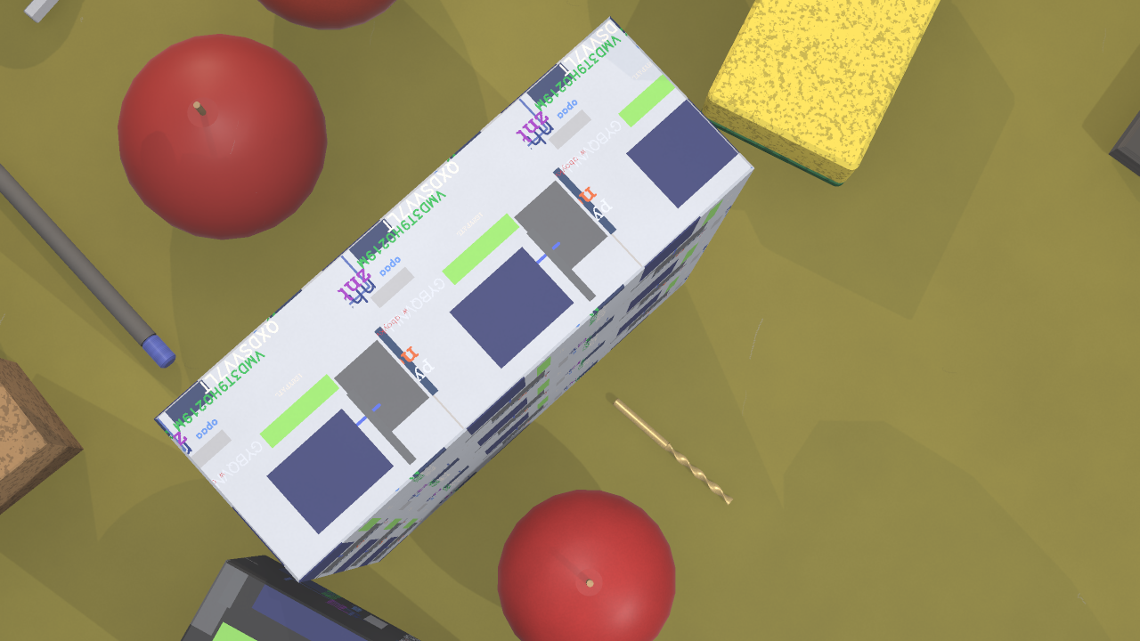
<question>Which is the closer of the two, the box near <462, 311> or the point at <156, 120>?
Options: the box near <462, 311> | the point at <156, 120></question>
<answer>the box near <462, 311></answer>
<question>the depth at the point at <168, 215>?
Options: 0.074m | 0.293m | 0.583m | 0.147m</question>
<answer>0.583m</answer>
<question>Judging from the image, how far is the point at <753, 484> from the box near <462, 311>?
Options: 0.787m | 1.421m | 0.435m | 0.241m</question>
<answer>0.241m</answer>
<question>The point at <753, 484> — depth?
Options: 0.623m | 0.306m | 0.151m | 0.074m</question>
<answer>0.623m</answer>
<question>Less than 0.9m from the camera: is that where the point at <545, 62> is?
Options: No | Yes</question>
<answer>Yes</answer>
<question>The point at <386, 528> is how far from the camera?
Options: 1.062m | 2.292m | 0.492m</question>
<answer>0.492m</answer>
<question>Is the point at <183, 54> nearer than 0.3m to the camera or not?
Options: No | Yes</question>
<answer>No</answer>
